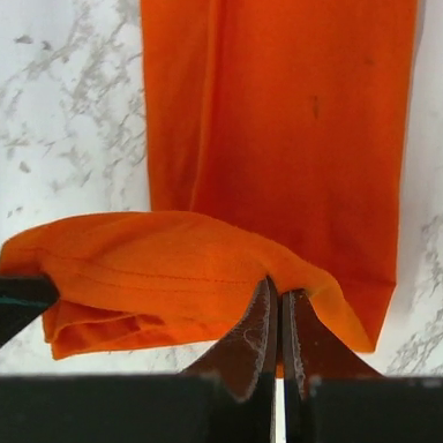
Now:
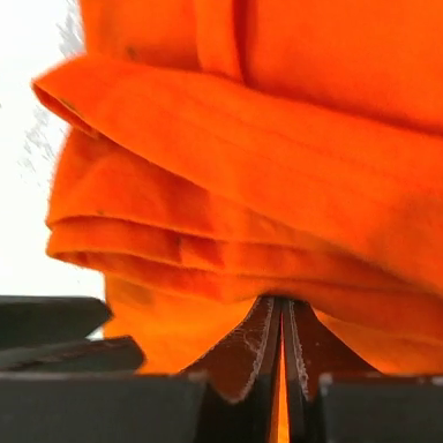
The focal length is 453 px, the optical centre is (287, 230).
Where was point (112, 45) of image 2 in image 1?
out of view
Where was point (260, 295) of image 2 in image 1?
on the gripper
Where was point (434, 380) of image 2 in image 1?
on the gripper
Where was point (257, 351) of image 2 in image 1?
on the gripper
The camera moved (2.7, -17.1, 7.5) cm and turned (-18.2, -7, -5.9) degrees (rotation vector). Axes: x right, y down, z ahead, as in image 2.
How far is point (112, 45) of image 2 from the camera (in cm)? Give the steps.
In image 1: out of view, so can't triangulate
Estimated depth ≈ 14.7 cm
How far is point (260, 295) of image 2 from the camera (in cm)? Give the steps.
In image 1: it moves with the camera, so can't triangulate
Estimated depth ≈ 12.8 cm
